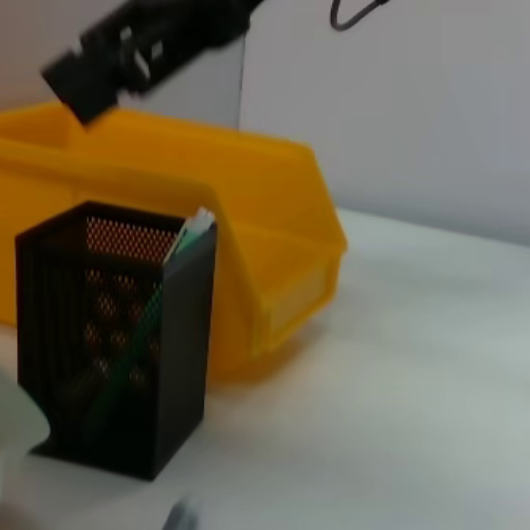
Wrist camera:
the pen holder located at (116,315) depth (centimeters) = 42.9
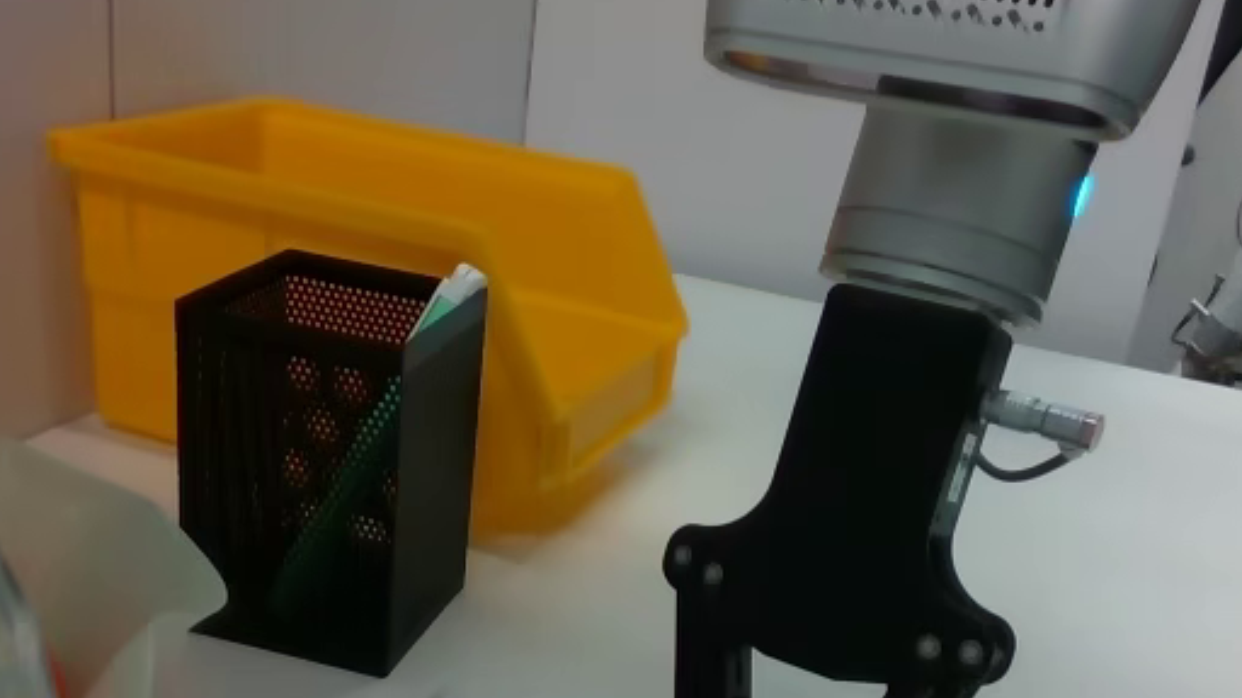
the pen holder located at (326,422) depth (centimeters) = 42.9
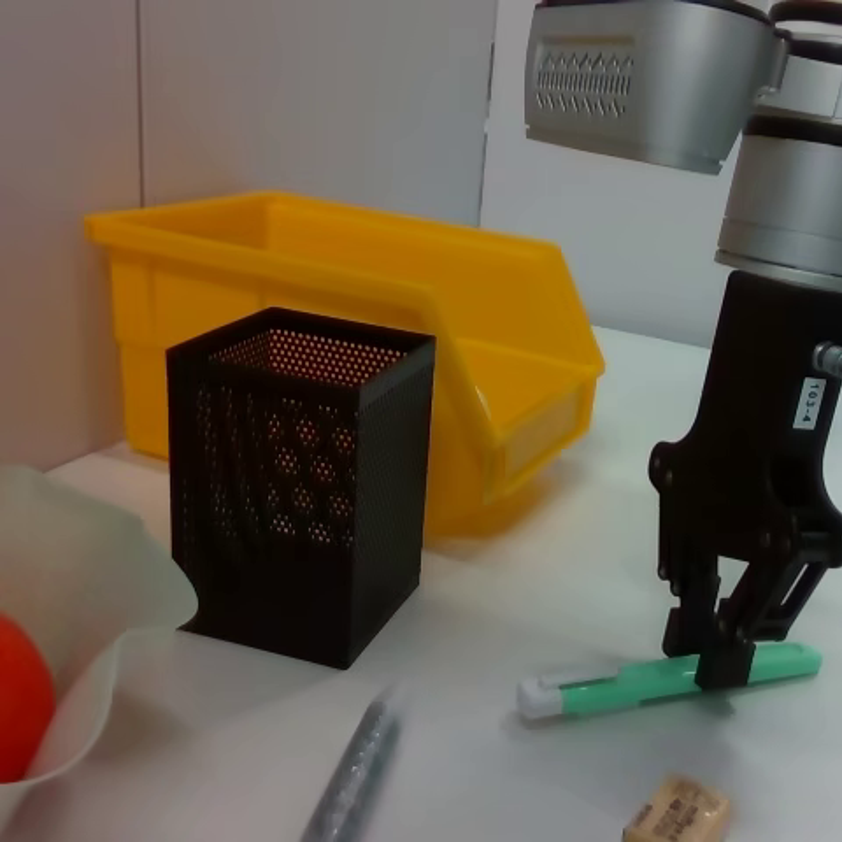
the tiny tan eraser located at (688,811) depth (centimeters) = 31.8
